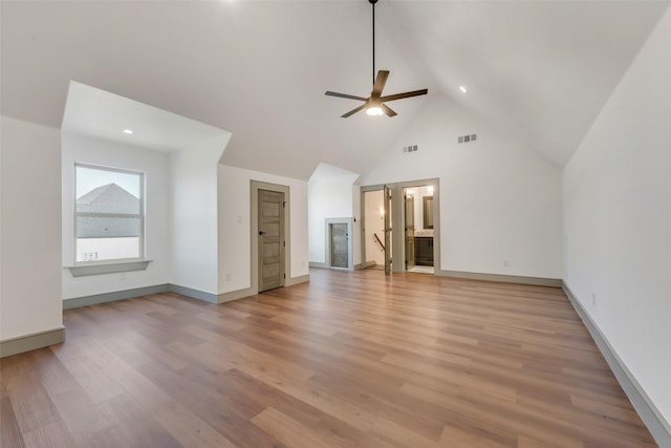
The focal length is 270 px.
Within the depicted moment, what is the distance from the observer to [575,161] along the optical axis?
12.9 feet

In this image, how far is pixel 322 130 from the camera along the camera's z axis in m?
5.17

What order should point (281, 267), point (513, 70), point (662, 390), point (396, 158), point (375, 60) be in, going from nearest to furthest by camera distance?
point (662, 390), point (513, 70), point (375, 60), point (281, 267), point (396, 158)

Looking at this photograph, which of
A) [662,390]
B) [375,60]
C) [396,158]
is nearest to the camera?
[662,390]

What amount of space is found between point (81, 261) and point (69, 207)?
3.03ft

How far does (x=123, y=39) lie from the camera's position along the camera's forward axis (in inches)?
99.9

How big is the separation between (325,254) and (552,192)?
5575mm

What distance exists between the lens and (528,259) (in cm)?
558

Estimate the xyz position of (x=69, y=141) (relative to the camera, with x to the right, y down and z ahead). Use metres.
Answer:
(-4.31, -1.34, 4.44)

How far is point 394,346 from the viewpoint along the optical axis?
2807 millimetres

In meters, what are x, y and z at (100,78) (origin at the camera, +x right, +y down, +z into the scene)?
(-2.39, -1.48, 2.78)

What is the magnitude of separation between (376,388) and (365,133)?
17.0ft

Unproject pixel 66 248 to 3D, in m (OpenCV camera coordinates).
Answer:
(-4.33, 0.39, 4.41)

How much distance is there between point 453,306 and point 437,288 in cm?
126

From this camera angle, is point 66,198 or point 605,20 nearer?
point 605,20

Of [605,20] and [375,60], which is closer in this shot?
[605,20]

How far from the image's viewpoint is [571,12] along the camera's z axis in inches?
68.8

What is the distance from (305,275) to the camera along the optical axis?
6.29 m

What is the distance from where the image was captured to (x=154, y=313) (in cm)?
409

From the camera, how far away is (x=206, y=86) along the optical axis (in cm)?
334

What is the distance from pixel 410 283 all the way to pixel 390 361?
11.6 feet

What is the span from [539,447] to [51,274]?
14.8ft
